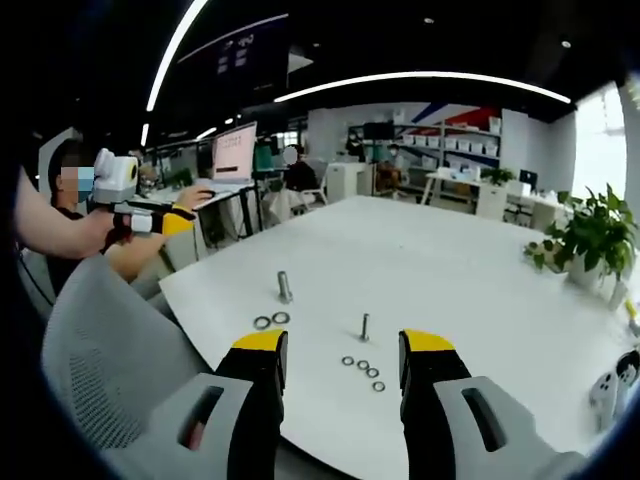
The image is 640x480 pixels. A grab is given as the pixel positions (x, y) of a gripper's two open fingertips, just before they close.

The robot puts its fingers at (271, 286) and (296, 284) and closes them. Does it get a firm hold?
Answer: Yes

